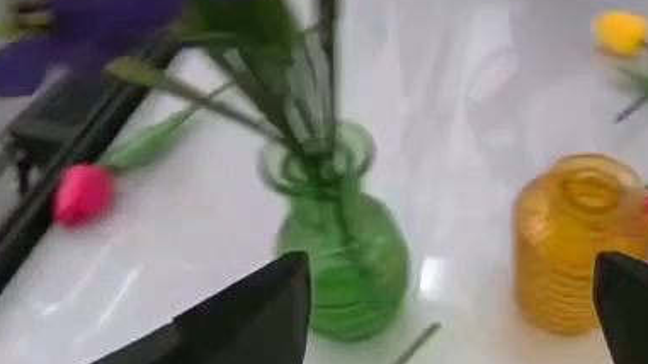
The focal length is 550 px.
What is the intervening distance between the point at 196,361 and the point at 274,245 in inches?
12.77

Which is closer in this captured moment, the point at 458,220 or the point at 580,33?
the point at 458,220

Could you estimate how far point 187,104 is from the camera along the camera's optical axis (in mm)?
509

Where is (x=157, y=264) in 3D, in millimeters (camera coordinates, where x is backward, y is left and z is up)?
(-398, 112, -57)

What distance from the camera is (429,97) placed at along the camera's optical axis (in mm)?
469

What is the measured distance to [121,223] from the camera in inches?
16.88

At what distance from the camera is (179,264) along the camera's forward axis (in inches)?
15.54

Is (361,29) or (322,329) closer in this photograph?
(322,329)

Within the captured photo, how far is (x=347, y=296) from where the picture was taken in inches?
11.17

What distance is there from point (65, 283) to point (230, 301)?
0.35m

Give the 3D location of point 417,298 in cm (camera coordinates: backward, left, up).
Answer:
(-34.4, -6.0, -7.4)

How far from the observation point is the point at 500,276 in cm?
34.3

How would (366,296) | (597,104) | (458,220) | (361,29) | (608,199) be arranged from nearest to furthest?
1. (608,199)
2. (366,296)
3. (458,220)
4. (597,104)
5. (361,29)

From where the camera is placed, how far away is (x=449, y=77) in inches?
19.04

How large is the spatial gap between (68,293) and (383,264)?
0.753 feet

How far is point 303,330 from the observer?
0.10 m

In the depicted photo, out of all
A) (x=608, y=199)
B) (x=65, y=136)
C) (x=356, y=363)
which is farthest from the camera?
(x=65, y=136)

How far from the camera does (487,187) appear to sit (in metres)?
0.39

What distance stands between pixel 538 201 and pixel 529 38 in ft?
0.96

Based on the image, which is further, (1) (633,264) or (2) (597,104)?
(2) (597,104)

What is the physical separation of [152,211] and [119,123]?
0.11m

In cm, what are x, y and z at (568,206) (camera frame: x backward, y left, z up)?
(-25.2, -11.8, -1.2)

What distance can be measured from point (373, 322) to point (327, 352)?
43 mm
